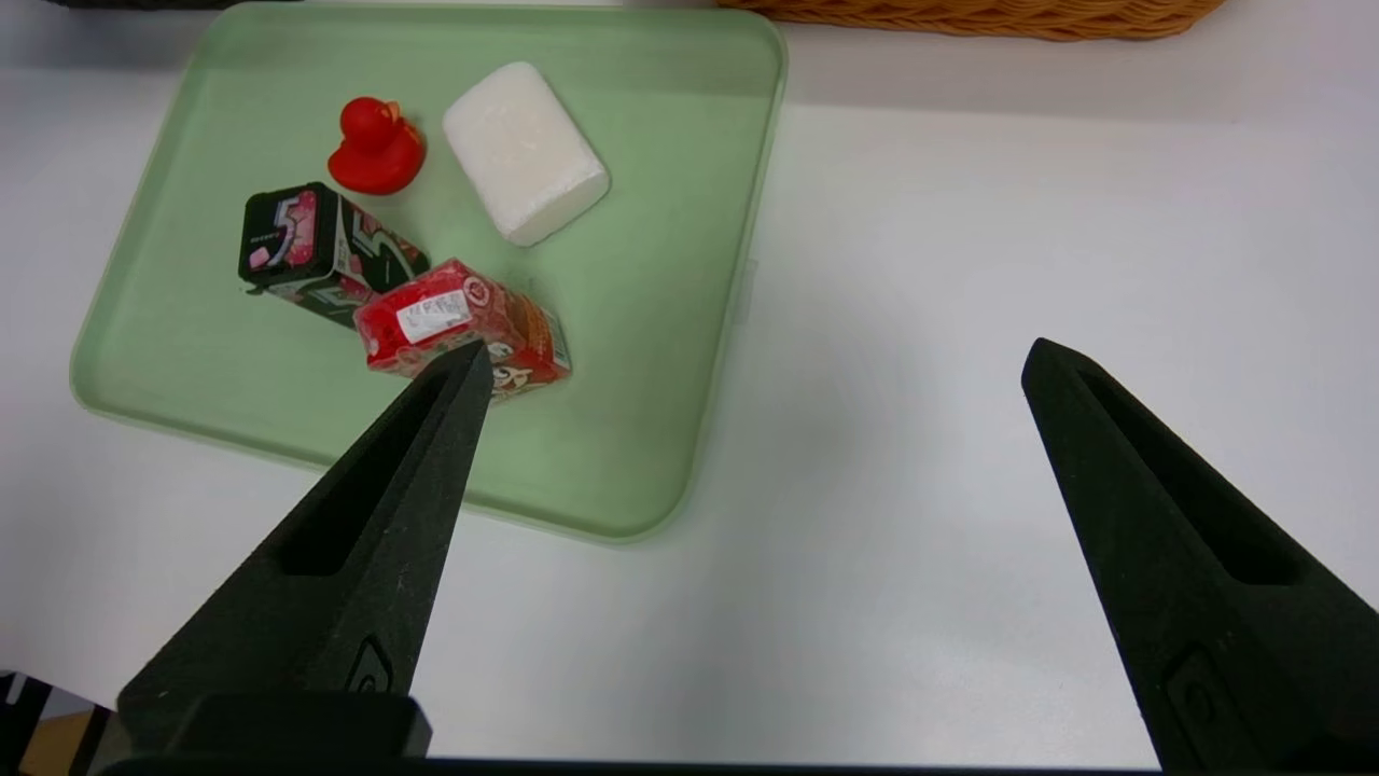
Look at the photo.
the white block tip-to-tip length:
88mm
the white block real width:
57mm
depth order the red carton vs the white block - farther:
the white block
